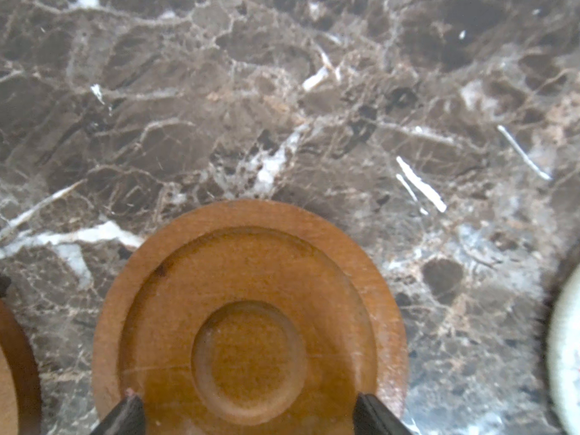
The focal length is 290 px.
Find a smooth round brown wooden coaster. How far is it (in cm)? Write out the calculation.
Position in the image: (249, 328)
Opposite edges: (94, 353), (406, 348)
Size in the image = sqrt((406 - 94)**2 + (353 - 348)**2) = 312 px
True size ~ 10.9 cm
Depth = focal length * true size / size in the image = 290 * 10.9 / 312 = 10.1 cm
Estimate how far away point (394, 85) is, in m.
0.111
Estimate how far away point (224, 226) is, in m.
0.100
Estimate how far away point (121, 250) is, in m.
0.110
